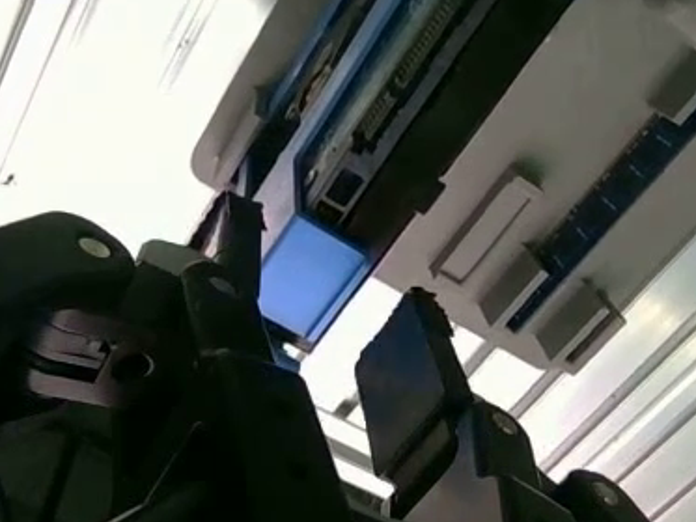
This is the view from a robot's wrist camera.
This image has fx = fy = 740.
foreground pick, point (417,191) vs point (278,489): point (278,489)
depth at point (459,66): 160 millimeters
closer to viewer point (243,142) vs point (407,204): point (407,204)
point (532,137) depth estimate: 325 millimeters
